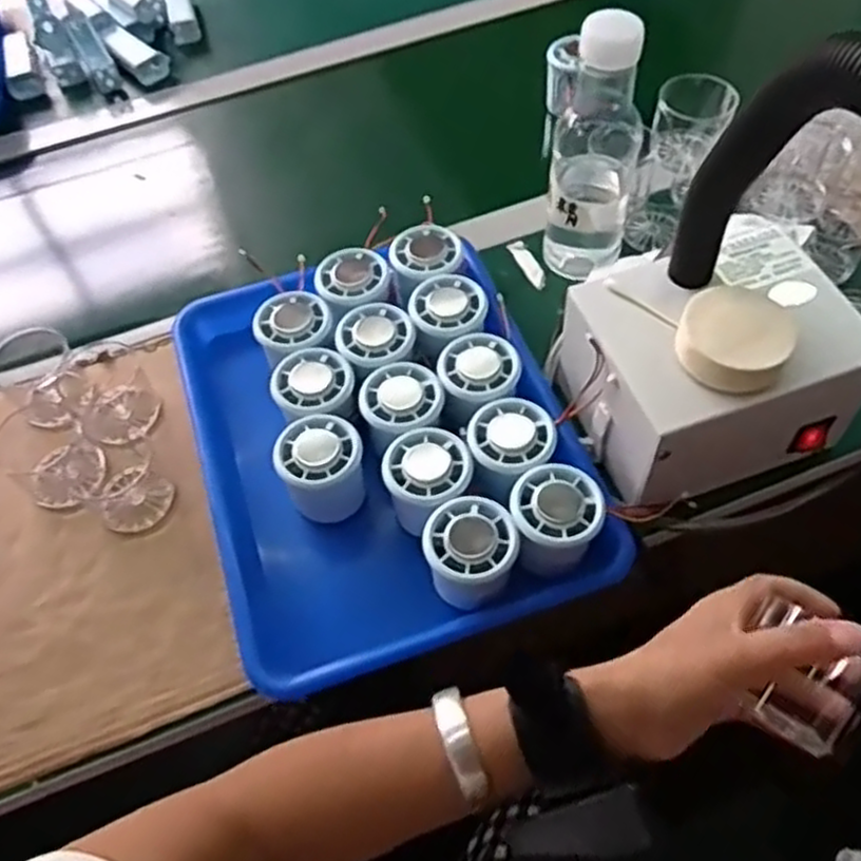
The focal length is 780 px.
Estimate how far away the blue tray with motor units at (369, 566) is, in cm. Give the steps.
Endpoints: (244, 670), (631, 533)
Actual size ≈ 29.2 cm
Size in the image = √((631 − 244)² + (670 − 533)²) = 411 px
Distance = focal length × actual size / size in the image = 780 × 29.2 / 411 = 55.4 cm
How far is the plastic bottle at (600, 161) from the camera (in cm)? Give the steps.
Endpoints: (624, 10), (569, 280)
Actual size ≈ 20.9 cm
Size in the image = √((624 − 569)² + (280 − 10)²) = 276 px
Distance = focal length × actual size / size in the image = 780 × 20.9 / 276 = 59.1 cm
